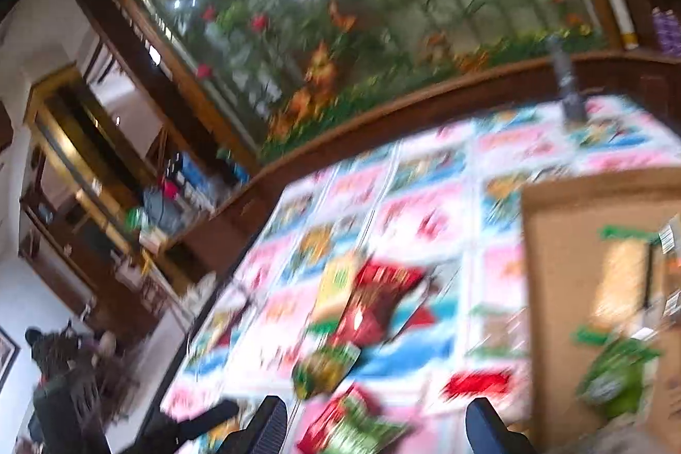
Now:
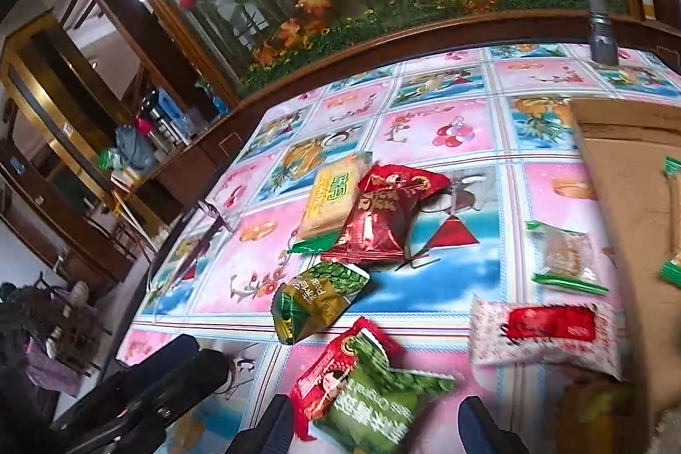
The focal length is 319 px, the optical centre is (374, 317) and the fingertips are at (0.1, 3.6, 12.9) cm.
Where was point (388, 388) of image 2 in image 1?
[364, 429]
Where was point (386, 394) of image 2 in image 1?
[362, 433]
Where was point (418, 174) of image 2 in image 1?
[399, 269]
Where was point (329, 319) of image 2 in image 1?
[332, 383]
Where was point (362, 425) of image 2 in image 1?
out of view
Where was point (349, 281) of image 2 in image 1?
[345, 357]
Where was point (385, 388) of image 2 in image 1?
[362, 429]
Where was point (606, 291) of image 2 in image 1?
[528, 354]
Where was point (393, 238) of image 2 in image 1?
[377, 324]
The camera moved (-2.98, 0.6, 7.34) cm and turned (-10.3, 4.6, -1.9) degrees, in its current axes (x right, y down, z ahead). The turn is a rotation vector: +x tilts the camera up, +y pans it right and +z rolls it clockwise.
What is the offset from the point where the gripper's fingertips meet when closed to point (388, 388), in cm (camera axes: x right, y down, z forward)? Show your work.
Match in image 1: (364, 429)
Lens distortion: small
With the camera's turn undone = (364, 429) rotated by (10.3, -4.6, 1.9) degrees = (337, 367)
Parallax in x = 337 − 388 = -51 px
Pixels from centre = 337 − 374 = -37 px
Depth = (focal length × move right − pixels from centre × move ahead) / parallax = (319 × (-2.98) − (-37) × 7.34) / (-51) = (-950.62 − (-271.58)) / (-51) = -679.04 / (-51) = 13.3 cm
Right of the camera = (x − centre x) × depth / focal length = (388 − 374) × 13.3 / 319 = 0.6 cm
Down from the camera = (y − centre y) × depth / focal length = (388 − 317) × 13.3 / 319 = 3.0 cm
Offset = (right, down, depth) − fingertips = (0.6, 3.0, 13.3) − (0.1, 3.6, 12.9) = (0.5, -0.6, 0.4) cm
If I closed now, would that point be between the fingertips? maybe
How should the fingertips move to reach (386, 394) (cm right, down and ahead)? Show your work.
Match in image 1: (362, 433)
Lens distortion: small
With the camera's turn undone = (362, 433) rotated by (10.3, -4.6, 1.9) degrees = (335, 371)
Parallax in x = 335 − 386 = -51 px
Pixels from centre = 335 − 374 = -39 px
Depth = (focal length × move right − pixels from centre × move ahead) / parallax = (319 × (-2.98) − (-39) × 7.34) / (-51) = (-950.62 − (-286.26)) / (-51) = -664.36 / (-51) = 13.0 cm
Right of the camera = (x − centre x) × depth / focal length = (386 − 374) × 13.0 / 319 = 0.5 cm
Down from the camera = (y − centre y) × depth / focal length = (394 − 317) × 13.0 / 319 = 3.1 cm
Offset = (right, down, depth) − fingertips = (0.5, 3.1, 13.0) − (0.1, 3.6, 12.9) = (0.4, -0.5, 0.1) cm
If I closed now, would that point be between the fingertips? yes
